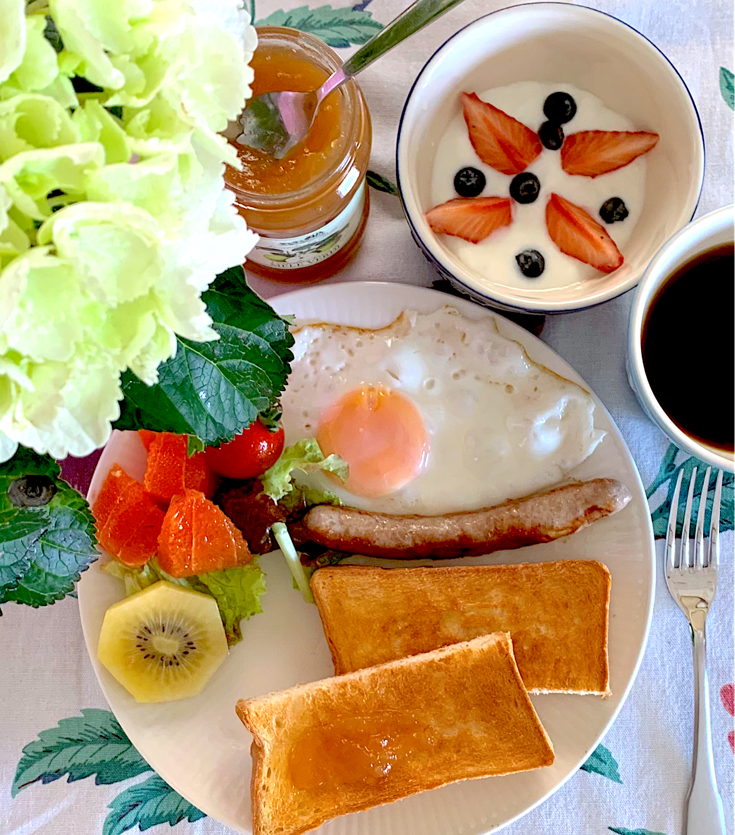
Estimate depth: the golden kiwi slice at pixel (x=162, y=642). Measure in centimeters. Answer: 40.5cm.
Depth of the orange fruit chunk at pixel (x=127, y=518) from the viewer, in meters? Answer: 0.404m.
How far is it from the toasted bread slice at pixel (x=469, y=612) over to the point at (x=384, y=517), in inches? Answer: 1.9in.
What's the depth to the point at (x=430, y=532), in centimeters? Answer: 40.7cm.
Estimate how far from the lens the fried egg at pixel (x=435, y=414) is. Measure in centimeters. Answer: 42.1cm.
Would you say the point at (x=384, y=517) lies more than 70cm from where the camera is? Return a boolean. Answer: False
